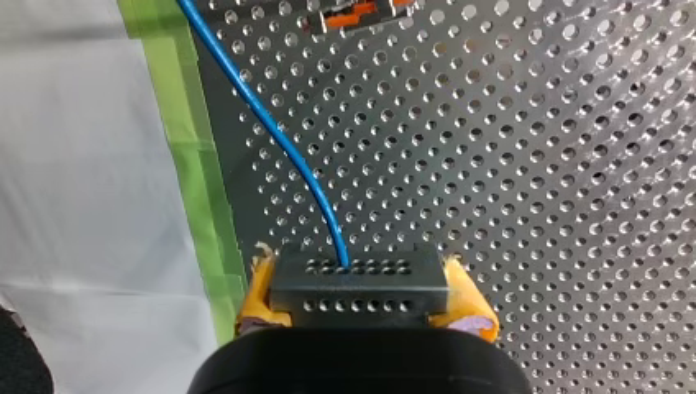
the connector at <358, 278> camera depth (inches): 4.8
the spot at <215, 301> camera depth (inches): 18.4
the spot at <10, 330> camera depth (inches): 22.7
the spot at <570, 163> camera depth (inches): 13.5
